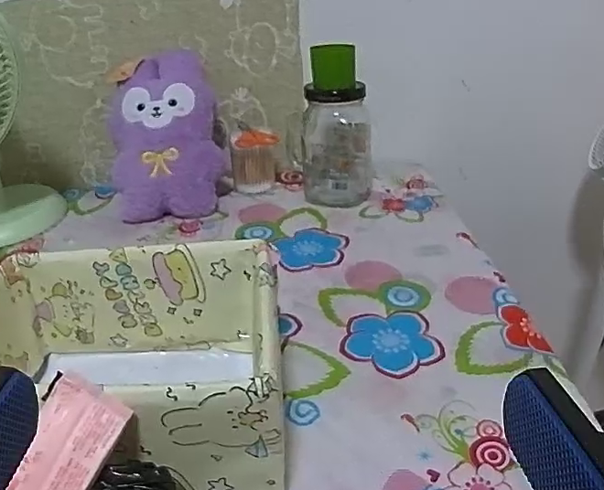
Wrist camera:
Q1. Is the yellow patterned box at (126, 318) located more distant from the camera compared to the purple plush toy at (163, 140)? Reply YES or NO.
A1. NO

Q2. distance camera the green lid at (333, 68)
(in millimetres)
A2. 601 mm

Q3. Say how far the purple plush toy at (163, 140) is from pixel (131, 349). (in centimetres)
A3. 30.5 cm

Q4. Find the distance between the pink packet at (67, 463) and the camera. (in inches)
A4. 9.0 in

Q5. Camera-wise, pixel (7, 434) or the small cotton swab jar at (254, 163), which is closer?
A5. pixel (7, 434)

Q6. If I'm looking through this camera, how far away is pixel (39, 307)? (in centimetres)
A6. 39.1 cm

